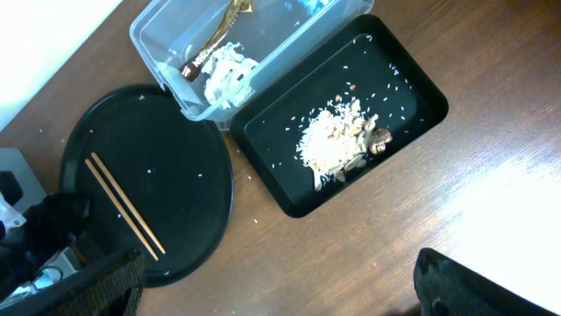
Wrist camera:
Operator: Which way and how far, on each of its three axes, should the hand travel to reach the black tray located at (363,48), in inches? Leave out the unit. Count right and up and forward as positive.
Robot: (5.0, 1.7, 15.4)
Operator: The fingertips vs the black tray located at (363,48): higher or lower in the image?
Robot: lower
